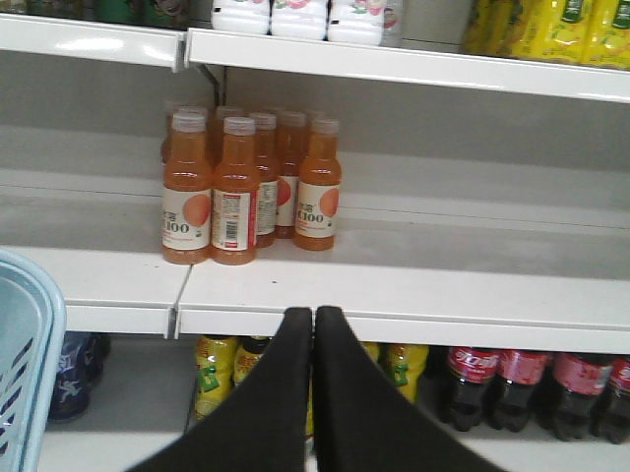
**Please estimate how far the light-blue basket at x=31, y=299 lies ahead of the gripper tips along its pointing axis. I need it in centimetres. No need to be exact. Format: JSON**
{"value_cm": 18}

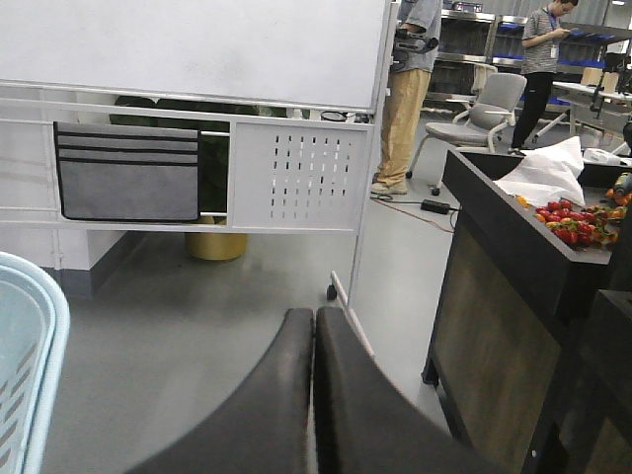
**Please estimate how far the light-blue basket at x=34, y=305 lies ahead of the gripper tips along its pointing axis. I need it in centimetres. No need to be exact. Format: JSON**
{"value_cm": 17}

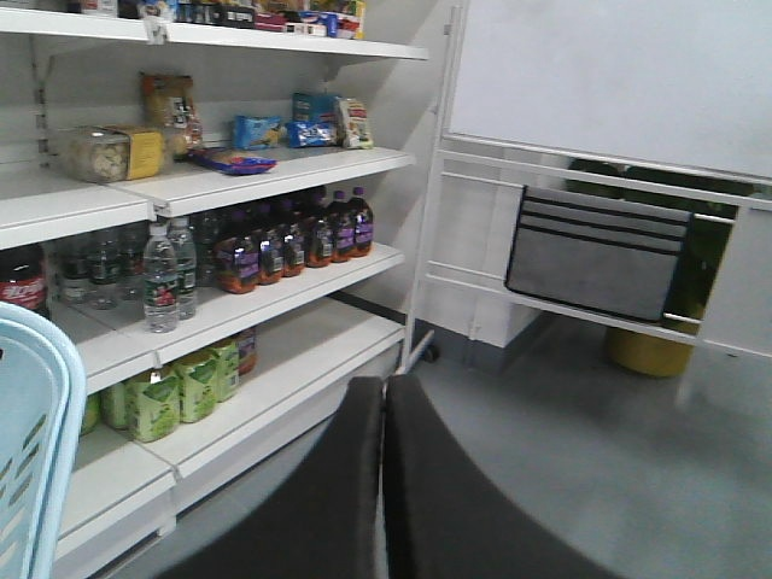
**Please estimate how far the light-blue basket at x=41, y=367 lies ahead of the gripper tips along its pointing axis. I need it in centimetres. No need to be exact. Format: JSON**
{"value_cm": 17}

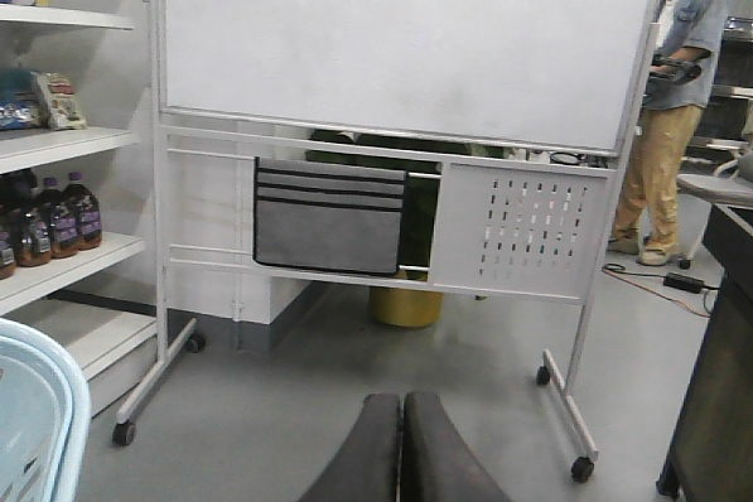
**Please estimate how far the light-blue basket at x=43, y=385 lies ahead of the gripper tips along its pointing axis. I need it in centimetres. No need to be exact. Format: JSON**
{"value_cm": 17}

